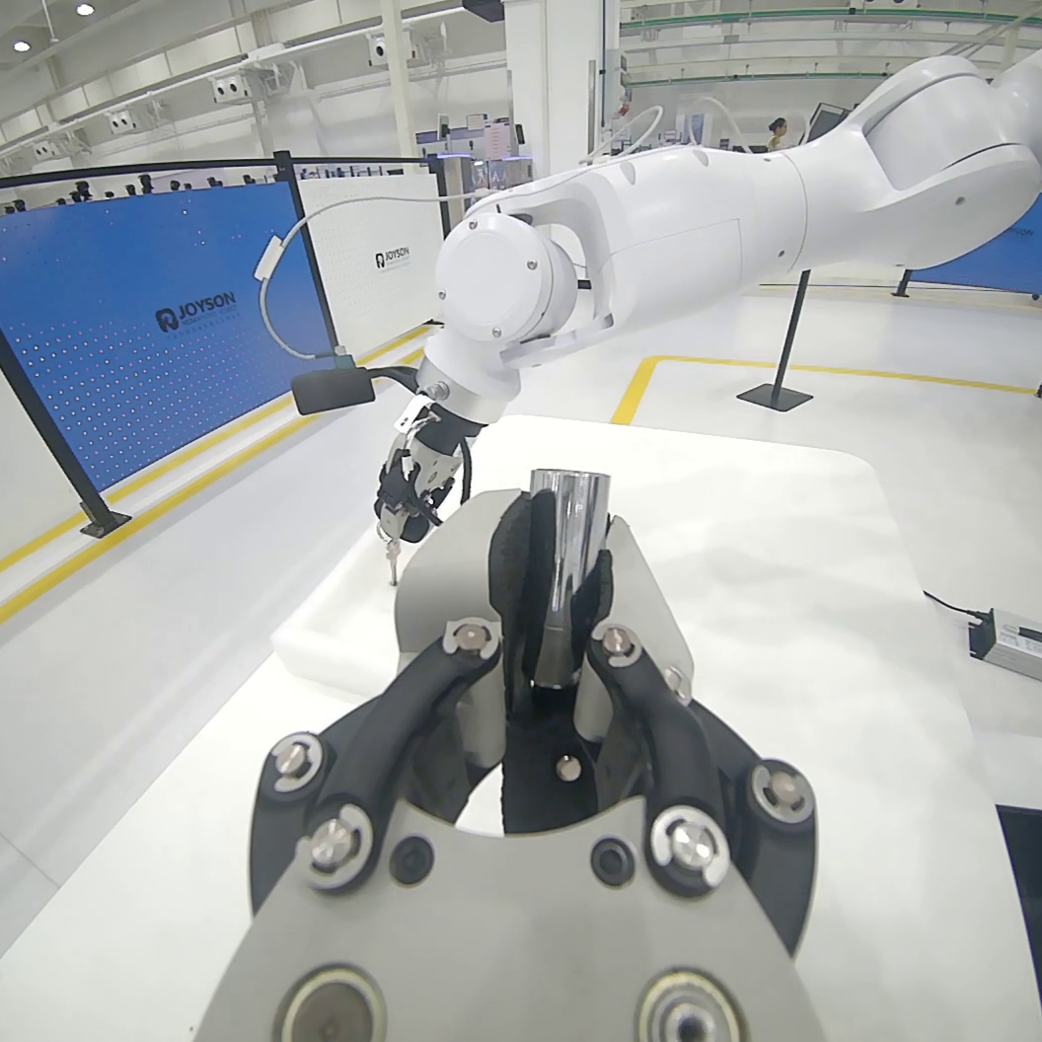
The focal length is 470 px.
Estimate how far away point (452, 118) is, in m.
4.671
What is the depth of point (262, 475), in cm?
205.7
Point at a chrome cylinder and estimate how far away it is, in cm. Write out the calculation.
Location: (578, 493)
Edges: (570, 471), (570, 685)
Span in pixels = 685 - 471 = 214 px
Real span ≈ 5.1 cm
Depth = focal length * real span / span in pixels = 470 * 5.1 / 214 = 11.2 cm
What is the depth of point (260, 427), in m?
2.463
